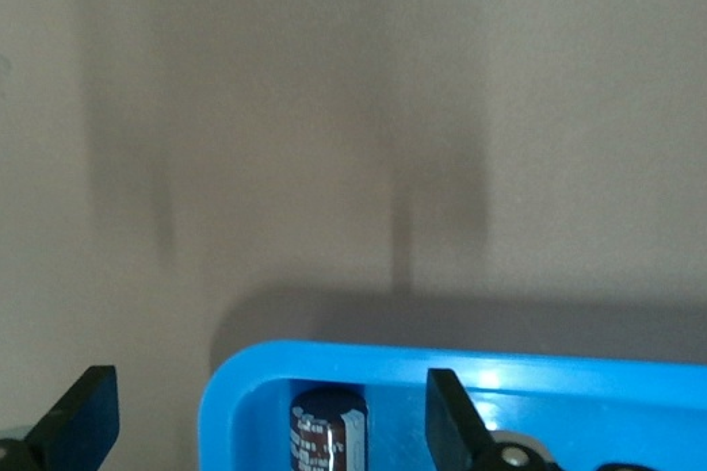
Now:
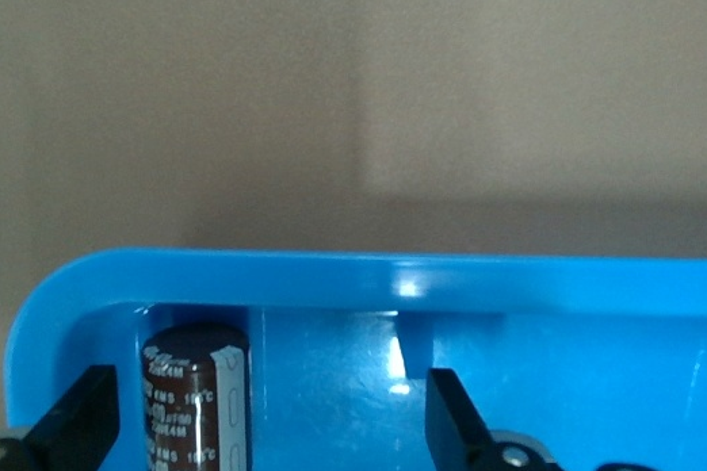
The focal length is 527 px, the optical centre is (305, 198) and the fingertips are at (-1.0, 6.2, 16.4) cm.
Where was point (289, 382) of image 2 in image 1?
[394, 437]
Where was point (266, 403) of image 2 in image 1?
[379, 453]
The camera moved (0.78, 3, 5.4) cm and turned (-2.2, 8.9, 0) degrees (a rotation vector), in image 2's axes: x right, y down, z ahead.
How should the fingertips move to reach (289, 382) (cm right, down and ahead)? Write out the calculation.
In image 1: (394, 437)
Lens distortion: small
Corrected for the turn = (394, 437) rotated by (2.2, -8.9, 0) degrees = (311, 410)
Disparity in y = 410 - 382 = 28 px
Pixels from centre = 410 - 198 = 212 px
Depth = (focal length * move down - pixels from centre * move ahead) / disparity = (527 * 3 - 212 * 5.4) / 28 = (1581 - 1144.8) / 28 = 436.2 / 28 = 15.6 cm
Right of the camera = (x - centre x) * depth / focal length = (289 - 305) * 15.6 / 527 = -0.5 cm
Down from the camera = (y - centre y) * depth / focal length = (382 - 198) * 15.6 / 527 = 5.4 cm
Offset = (right, down, depth) - fingertips = (-0.5, 5.4, 15.6) - (-1.0, 6.2, 16.4) = (0.5, -0.8, -0.8) cm
If I closed now, would that point be between the fingertips? yes
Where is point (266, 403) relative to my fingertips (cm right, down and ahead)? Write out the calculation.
In image 1: (379, 453)
Lens distortion: small
Corrected for the turn = (379, 453) rotated by (2.2, -8.9, 0) degrees = (296, 426)
Disparity in x = 296 - 266 = 30 px
Pixels from centre = 296 - 305 = -9 px
Depth = (focal length * move right - pixels from centre * move ahead) / disparity = (527 * 0.78 - (-9) * 5.4) / 30 = (411.06 - (-48.6)) / 30 = 459.66 / 30 = 15.3 cm
Right of the camera = (x - centre x) * depth / focal length = (266 - 305) * 15.3 / 527 = -1.1 cm
Down from the camera = (y - centre y) * depth / focal length = (403 - 198) * 15.3 / 527 = 6.0 cm
Offset = (right, down, depth) - fingertips = (-1.1, 6.0, 15.3) - (-1.0, 6.2, 16.4) = (-0.1, -0.2, -1.1) cm
If I closed now, would that point be between the fingertips? yes
